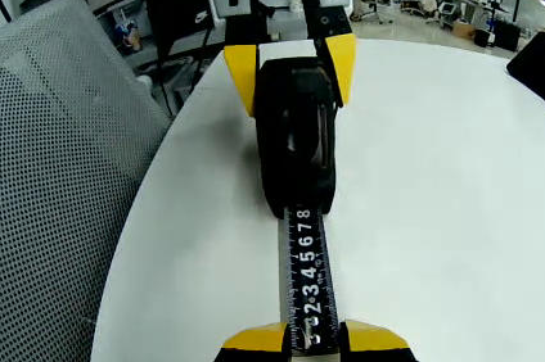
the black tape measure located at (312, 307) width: 2.2 cm
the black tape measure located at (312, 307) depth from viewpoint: 12.6 cm
